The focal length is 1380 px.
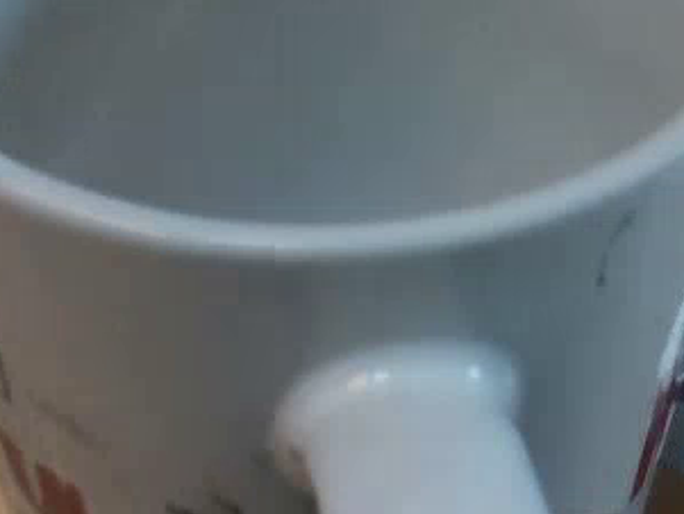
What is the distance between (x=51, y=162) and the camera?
0.557ft

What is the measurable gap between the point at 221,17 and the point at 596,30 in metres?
0.05

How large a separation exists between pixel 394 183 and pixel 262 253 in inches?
3.47

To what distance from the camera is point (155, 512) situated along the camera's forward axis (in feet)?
0.44

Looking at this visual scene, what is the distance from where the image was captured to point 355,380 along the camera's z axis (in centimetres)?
10.9

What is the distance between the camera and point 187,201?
187 mm

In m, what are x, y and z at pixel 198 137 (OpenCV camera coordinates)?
(-0.019, -0.016, 0.186)

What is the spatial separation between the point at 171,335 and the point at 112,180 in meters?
0.07

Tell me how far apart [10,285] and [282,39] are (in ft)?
0.24

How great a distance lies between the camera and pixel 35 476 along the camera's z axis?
0.14 meters

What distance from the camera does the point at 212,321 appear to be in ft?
0.36

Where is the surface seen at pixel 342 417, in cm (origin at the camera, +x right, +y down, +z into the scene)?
(0.0, 1.2, 10.7)

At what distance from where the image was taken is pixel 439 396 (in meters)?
0.11

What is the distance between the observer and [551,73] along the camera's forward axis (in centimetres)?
17.6

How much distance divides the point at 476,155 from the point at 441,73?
12mm

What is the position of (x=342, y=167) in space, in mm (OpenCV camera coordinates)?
(0, -12, 193)

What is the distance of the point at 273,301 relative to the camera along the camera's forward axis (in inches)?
4.25
